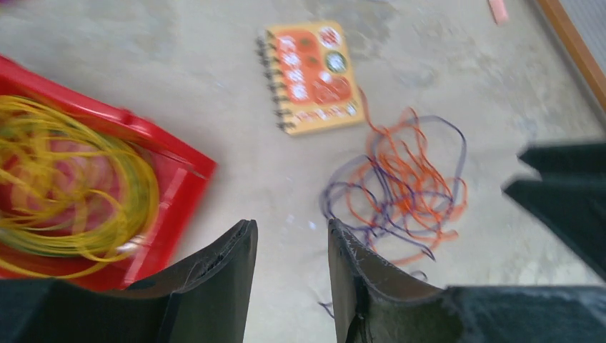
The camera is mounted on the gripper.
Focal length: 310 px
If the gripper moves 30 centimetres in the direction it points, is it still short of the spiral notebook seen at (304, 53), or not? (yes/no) No.
